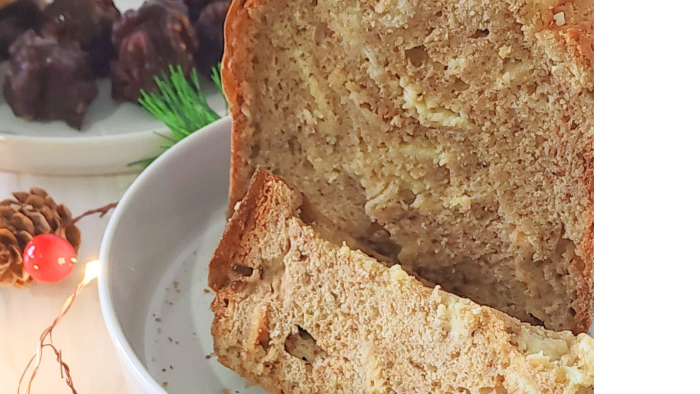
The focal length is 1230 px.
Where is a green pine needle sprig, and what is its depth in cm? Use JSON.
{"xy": [179, 106], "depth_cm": 52.6}
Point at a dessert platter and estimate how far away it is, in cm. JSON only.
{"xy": [81, 7], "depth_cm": 55.0}
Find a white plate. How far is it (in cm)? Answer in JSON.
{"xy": [104, 115], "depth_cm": 54.0}
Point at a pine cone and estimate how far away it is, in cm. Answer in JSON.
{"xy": [19, 232], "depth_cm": 47.1}
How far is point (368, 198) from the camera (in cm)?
43.2
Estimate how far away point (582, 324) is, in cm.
41.6
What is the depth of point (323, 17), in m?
0.414
